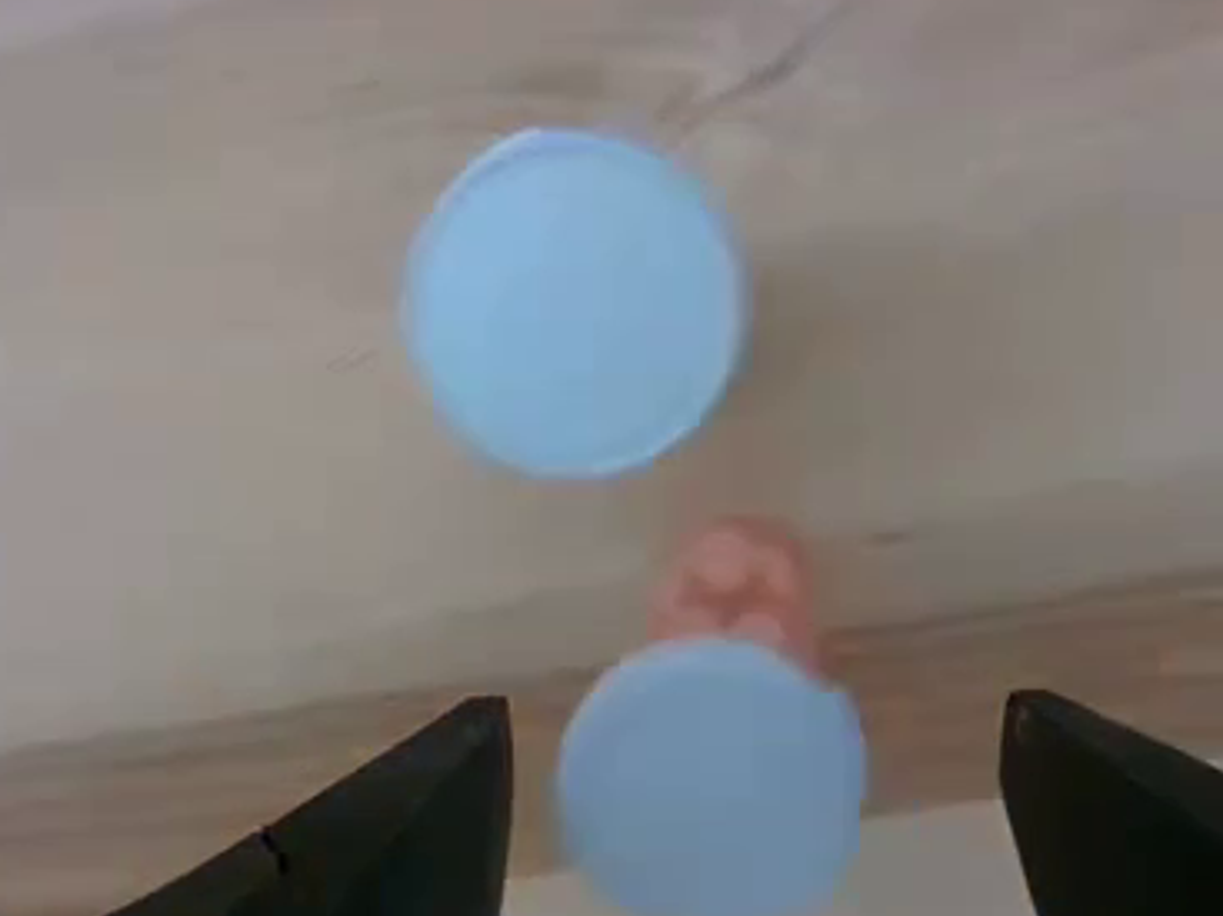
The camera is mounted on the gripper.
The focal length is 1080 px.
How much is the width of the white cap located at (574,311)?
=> 26 mm.
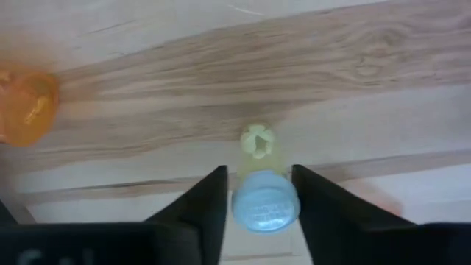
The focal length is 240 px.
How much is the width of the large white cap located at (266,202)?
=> 24 mm.
